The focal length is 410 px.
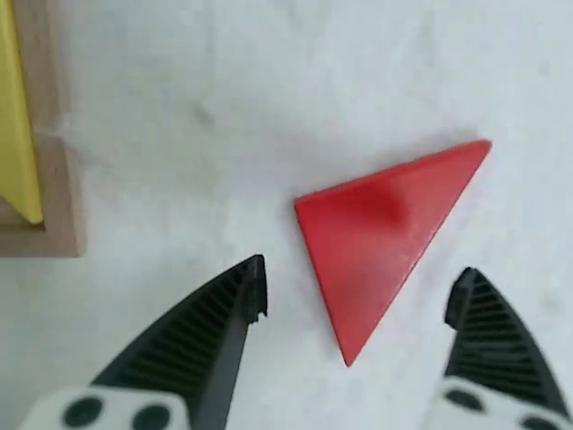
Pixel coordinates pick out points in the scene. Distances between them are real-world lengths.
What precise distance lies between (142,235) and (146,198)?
0.57 inches

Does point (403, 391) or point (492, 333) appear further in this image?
point (403, 391)

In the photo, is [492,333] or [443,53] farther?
[443,53]

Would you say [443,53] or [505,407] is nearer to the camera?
[505,407]

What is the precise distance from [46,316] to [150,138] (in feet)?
0.28

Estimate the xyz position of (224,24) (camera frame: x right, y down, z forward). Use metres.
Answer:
(-0.020, -0.061, 0.132)

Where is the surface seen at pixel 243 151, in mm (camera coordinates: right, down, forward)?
(-15, -22, 144)

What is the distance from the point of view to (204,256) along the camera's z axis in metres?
0.16

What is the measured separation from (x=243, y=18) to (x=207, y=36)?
0.01 metres

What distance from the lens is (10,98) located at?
0.14 metres

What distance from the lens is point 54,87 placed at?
0.463 ft

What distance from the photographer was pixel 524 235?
0.15m

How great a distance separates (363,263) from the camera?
6.07 inches

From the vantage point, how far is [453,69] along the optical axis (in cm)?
13.2

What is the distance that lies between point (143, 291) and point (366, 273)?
87 mm

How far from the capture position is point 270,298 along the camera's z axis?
161mm

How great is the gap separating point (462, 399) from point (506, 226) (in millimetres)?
92

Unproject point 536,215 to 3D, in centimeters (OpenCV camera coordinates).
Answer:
(8.9, 0.0, 14.6)

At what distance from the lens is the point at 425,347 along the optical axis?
0.16 m

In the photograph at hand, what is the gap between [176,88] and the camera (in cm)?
13.9
